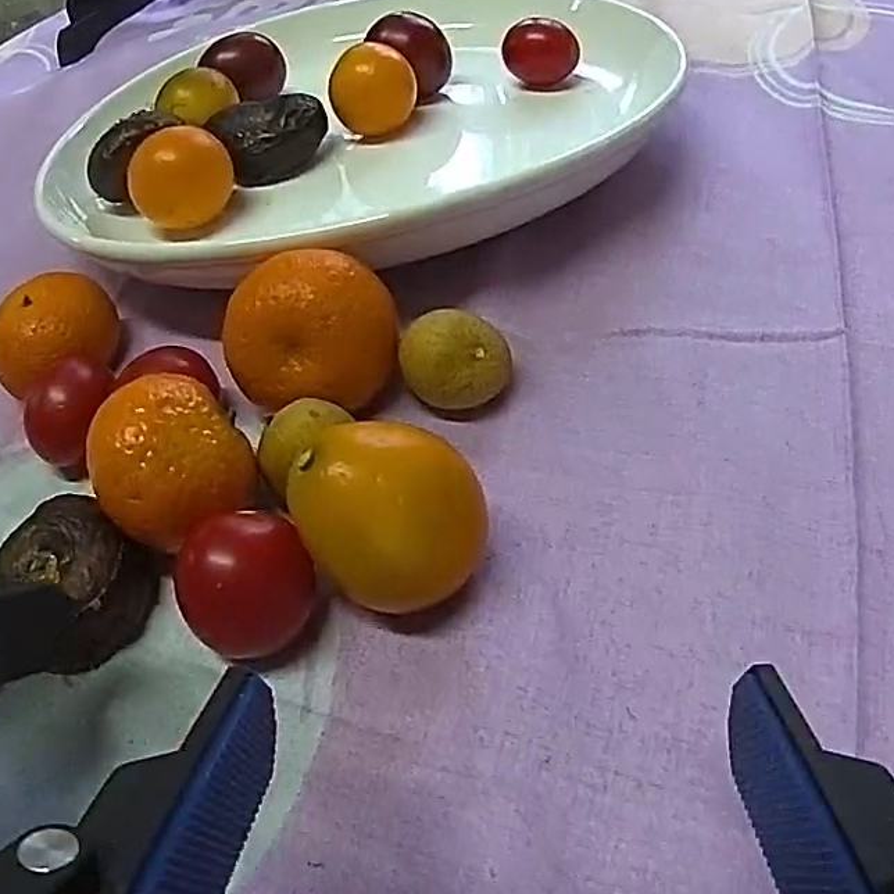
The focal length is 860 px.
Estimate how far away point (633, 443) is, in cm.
20.4
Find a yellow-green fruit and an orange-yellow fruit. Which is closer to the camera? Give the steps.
Yellow-green fruit: pixel (457, 365), depth ~ 20.6 cm
Orange-yellow fruit: pixel (56, 315), depth ~ 22.8 cm
Depths: 20.6 < 22.8
Answer: yellow-green fruit
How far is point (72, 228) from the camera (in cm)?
24.4
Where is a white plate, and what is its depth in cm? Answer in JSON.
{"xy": [472, 133], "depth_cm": 31.4}
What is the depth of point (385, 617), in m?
0.178
